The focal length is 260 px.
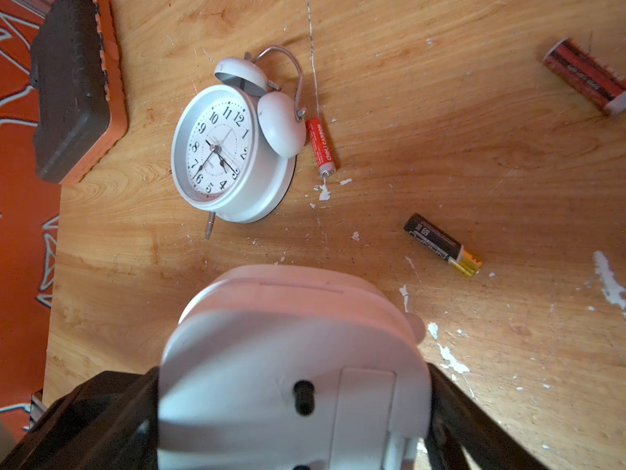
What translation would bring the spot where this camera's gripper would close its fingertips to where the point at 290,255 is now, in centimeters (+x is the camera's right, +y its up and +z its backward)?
(-1.5, 3.2, -14.4)

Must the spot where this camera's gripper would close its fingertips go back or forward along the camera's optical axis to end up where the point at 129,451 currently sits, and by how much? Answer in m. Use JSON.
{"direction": "back", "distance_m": 0.020}

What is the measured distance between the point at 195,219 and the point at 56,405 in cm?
20.2

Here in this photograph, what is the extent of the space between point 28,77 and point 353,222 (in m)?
0.71

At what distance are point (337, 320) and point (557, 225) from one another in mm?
159

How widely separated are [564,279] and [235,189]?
0.709 ft

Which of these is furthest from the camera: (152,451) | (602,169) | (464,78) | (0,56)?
(0,56)

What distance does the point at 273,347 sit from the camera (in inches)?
3.23

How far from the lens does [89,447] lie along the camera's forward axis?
0.06 meters

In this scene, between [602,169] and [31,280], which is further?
[31,280]

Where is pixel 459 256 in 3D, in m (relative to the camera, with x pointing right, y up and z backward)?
(0.090, -0.012, -0.171)

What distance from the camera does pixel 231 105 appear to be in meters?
0.23

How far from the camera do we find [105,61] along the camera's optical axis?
14.46 inches

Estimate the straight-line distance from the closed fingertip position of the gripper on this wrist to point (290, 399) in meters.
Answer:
0.01

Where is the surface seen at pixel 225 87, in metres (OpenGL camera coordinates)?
(-0.074, 0.115, -0.213)

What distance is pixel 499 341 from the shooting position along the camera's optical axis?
0.17 metres

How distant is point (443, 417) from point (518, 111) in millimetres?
176

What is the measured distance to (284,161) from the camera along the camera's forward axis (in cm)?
22.7

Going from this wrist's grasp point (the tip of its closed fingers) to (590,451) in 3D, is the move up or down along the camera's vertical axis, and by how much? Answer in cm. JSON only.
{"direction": "down", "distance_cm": 5.8}

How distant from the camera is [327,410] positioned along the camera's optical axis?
85mm

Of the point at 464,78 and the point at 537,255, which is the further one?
the point at 464,78

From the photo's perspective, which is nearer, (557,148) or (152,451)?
(152,451)

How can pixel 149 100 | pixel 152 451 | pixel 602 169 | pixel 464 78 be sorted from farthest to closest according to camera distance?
pixel 149 100
pixel 464 78
pixel 602 169
pixel 152 451

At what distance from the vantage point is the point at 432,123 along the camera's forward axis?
0.19 metres

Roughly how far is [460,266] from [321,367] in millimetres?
127

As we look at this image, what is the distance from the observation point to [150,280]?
33.1 centimetres

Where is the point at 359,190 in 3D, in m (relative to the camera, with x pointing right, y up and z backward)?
(0.036, 0.034, -0.215)
